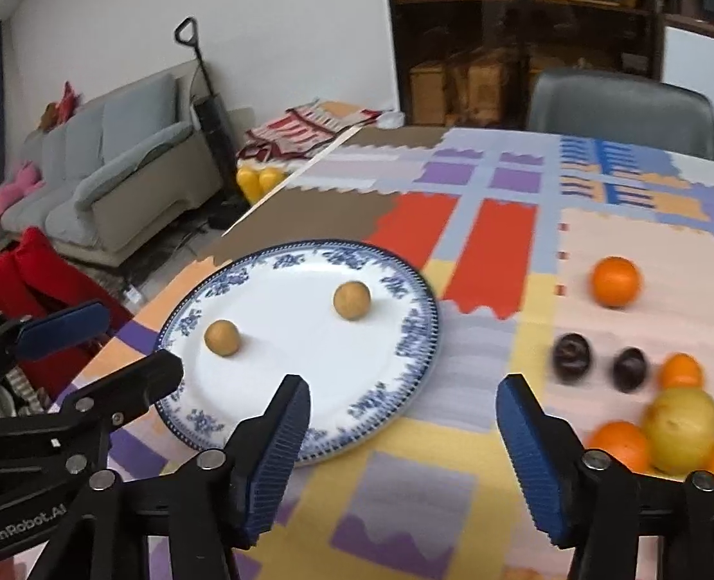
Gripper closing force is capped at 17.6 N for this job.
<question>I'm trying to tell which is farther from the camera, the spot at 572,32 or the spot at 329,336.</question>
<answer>spot at 572,32</answer>
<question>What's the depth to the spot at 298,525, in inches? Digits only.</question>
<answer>7.1</answer>
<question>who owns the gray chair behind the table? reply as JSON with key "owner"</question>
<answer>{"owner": "can't tell from the photo"}</answer>
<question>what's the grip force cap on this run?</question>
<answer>17.6 N</answer>
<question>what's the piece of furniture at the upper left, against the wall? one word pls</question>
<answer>Sofa</answer>
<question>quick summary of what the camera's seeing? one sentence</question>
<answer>Black gripper fingers with blue pads reach over a table with a colorful patterned cloth, holding a patterned dish with two small brown balls and some fruit, with a living area behind.</answer>
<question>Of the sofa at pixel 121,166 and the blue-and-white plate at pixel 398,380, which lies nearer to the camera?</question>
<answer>blue-and-white plate</answer>
